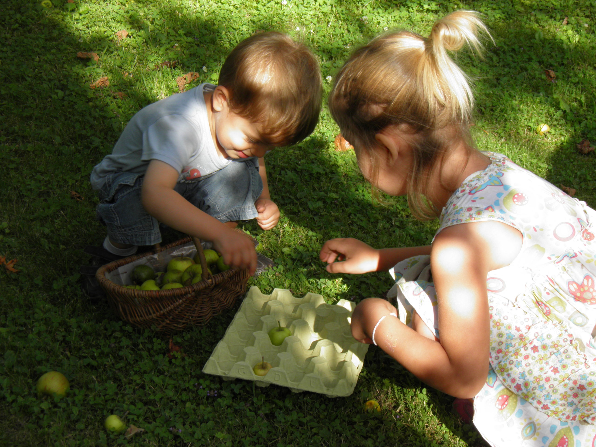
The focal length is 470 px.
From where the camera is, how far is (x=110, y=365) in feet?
7.14

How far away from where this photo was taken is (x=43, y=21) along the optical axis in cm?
433

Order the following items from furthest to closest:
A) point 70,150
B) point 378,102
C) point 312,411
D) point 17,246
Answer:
point 70,150, point 17,246, point 312,411, point 378,102

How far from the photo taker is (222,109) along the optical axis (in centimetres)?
236

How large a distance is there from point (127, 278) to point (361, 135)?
1.46 metres

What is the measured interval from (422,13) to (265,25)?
1811 mm

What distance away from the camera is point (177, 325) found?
2.33m

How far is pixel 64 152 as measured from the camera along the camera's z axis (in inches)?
130

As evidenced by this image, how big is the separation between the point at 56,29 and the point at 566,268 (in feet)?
14.8

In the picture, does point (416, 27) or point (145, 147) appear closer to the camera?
point (145, 147)

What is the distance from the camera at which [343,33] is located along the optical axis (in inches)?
192

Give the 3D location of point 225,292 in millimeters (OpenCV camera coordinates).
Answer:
(-370, 352, 2424)

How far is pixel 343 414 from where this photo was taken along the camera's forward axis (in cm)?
212

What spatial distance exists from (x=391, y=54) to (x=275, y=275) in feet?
4.96

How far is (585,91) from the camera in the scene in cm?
453

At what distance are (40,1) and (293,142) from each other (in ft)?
11.8

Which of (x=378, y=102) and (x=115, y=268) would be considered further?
(x=115, y=268)

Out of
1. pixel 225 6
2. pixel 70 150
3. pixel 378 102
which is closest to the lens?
pixel 378 102

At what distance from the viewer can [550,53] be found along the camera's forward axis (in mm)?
4871

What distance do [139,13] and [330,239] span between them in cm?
320

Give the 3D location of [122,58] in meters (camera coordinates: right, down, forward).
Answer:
(-1.53, -1.44, 4.11)

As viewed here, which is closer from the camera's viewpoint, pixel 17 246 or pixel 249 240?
pixel 249 240

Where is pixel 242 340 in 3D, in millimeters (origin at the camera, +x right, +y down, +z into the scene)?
(-282, 594, 2395)
